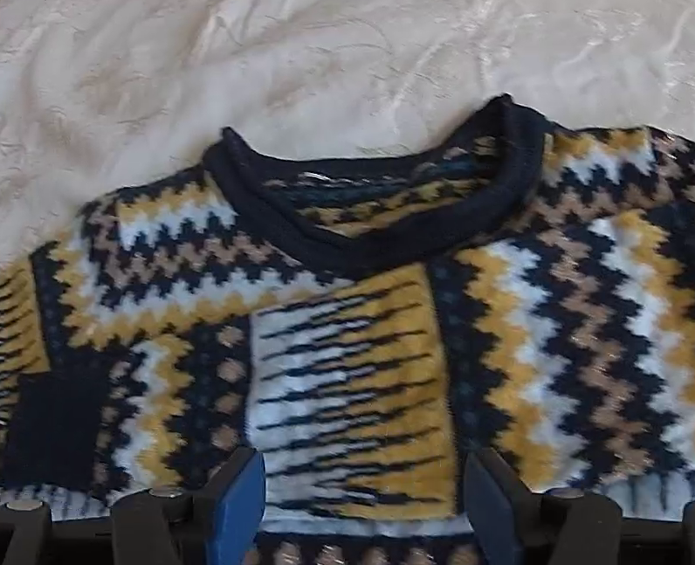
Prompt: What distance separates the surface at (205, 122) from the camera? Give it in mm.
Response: 425 mm

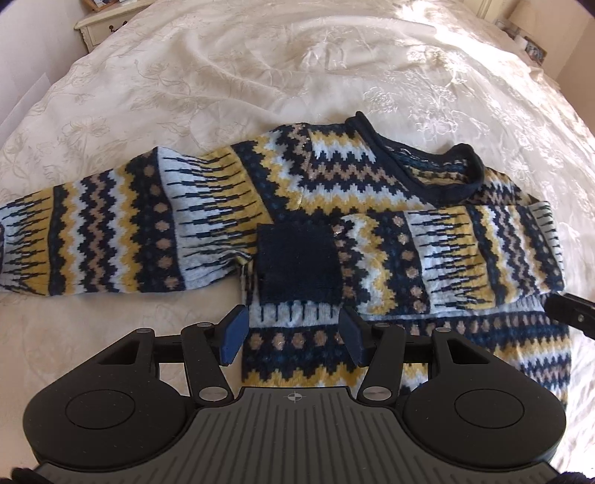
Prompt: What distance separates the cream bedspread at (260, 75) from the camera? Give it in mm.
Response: 345 mm

